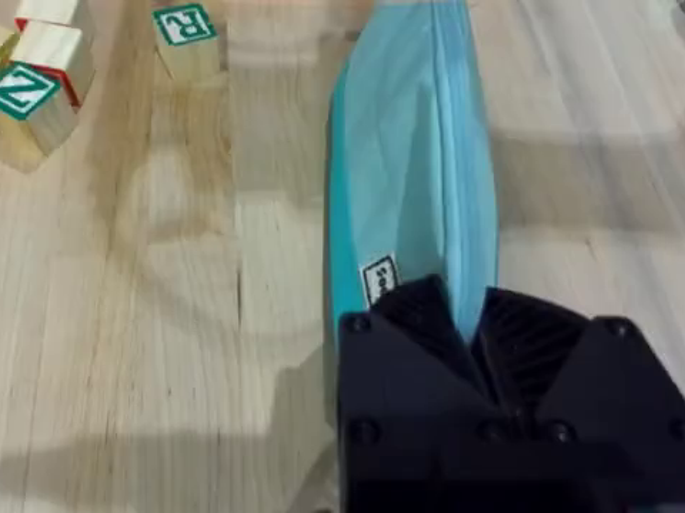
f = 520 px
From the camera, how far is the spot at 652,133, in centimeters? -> approximately 37.2 cm
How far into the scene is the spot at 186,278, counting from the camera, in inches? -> approximately 10.5 in
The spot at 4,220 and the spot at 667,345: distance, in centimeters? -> approximately 36.7 cm
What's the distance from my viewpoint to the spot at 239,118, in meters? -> approximately 0.315 m
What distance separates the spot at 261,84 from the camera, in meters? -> approximately 0.328 m
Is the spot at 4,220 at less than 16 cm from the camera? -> no
